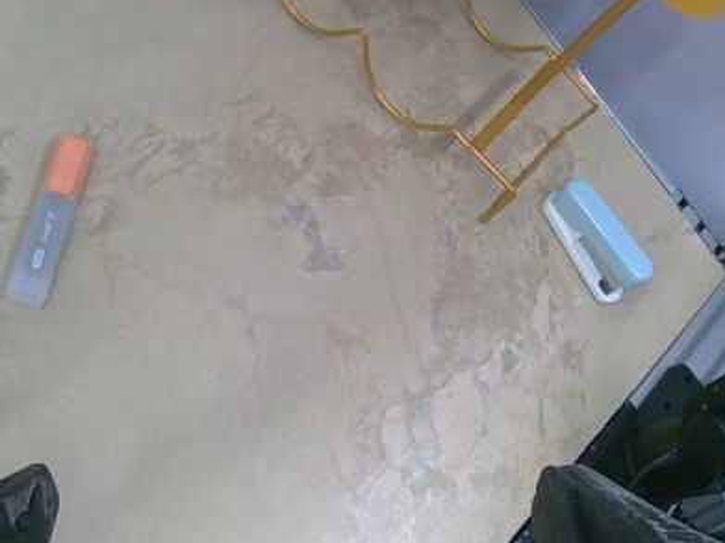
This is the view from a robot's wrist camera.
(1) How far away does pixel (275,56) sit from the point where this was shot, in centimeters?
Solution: Estimated at 63.1 centimeters.
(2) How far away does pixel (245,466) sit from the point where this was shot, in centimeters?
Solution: Estimated at 50.5 centimeters.
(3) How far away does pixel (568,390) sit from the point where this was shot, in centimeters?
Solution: Estimated at 64.1 centimeters.
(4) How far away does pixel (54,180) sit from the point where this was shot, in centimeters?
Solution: Estimated at 50.3 centimeters.
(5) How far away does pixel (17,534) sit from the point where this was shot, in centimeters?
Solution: Estimated at 12.5 centimeters.
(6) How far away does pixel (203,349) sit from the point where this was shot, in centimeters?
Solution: Estimated at 52.1 centimeters.
